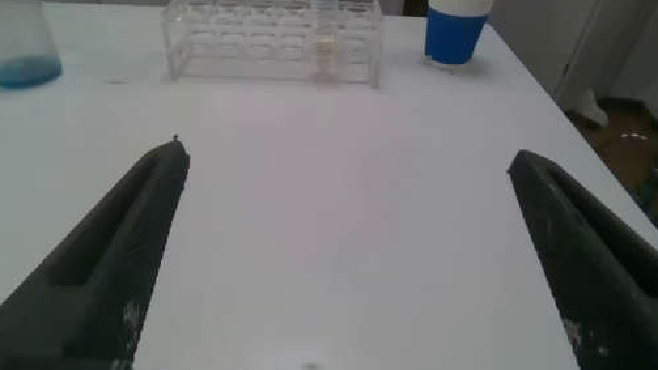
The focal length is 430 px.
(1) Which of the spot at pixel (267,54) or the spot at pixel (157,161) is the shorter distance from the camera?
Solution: The spot at pixel (157,161).
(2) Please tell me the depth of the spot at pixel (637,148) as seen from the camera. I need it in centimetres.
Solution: 159.3 cm.
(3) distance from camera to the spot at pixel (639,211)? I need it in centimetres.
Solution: 34.9 cm.
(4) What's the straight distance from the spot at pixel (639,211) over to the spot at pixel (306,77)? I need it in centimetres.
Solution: 34.2 cm.
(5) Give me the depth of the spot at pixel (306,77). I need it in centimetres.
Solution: 49.0 cm.
